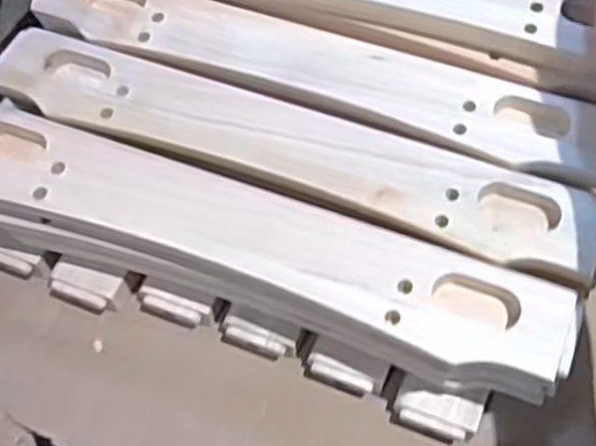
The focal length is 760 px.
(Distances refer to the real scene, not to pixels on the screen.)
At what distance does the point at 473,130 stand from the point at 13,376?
0.40m

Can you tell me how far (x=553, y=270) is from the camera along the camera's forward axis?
47.6 centimetres

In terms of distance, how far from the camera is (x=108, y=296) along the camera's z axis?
633 millimetres

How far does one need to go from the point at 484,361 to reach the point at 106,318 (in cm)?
31.8

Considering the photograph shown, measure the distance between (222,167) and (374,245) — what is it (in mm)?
131

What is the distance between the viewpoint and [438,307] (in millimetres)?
484

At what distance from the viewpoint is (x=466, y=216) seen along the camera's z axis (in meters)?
0.51

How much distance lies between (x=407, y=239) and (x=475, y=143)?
90 millimetres

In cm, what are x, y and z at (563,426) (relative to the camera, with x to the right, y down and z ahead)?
(19.3, 14.7, 54.0)

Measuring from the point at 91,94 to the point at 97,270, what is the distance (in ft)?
0.45

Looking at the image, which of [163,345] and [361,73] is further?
[163,345]

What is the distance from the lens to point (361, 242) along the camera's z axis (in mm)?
511

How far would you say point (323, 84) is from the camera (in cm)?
57.1

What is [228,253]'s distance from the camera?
52.5 centimetres

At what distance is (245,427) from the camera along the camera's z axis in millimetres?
589

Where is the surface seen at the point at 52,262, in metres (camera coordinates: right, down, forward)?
(-0.189, 0.028, 0.650)

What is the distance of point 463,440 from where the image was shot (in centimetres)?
53.6

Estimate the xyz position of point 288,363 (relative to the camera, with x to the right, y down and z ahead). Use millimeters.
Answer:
(-4, 106, 603)

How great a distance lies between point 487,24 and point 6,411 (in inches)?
17.98
